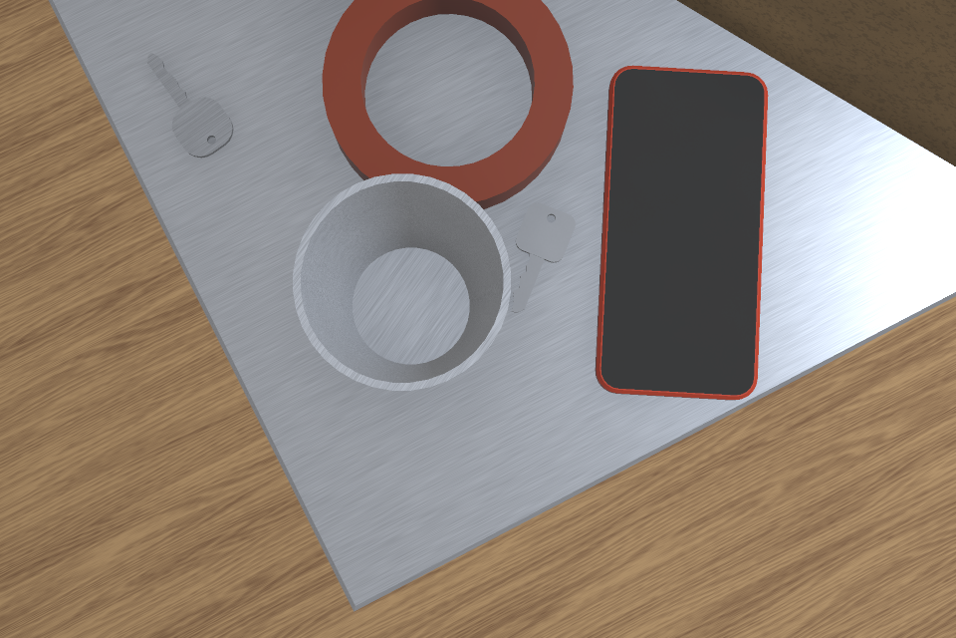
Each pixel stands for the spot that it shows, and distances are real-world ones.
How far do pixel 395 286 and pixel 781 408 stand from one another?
0.812 m

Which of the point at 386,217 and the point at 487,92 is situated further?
the point at 487,92

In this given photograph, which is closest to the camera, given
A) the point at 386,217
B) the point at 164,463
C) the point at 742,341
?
the point at 386,217

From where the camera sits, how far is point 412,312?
0.599 m

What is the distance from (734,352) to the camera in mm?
594

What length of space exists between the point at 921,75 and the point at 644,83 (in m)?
0.121

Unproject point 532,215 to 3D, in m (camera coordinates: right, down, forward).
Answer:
(0.024, -0.046, 0.604)

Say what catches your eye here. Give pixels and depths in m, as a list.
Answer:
- cup (401, 282): 0.600 m

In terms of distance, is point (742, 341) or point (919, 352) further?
point (919, 352)

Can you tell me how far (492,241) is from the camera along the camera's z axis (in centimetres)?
51.8

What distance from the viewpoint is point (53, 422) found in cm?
132.3

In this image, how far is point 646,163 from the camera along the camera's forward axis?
0.602 meters

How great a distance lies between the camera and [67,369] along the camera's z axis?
132.8cm

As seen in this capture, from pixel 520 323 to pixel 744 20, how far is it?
167 millimetres

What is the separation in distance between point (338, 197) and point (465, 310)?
0.106 metres

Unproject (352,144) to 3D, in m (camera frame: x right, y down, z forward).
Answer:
(-0.055, -0.076, 0.585)

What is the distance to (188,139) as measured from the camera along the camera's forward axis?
1.989 ft

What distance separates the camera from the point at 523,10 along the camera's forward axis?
23.30 inches
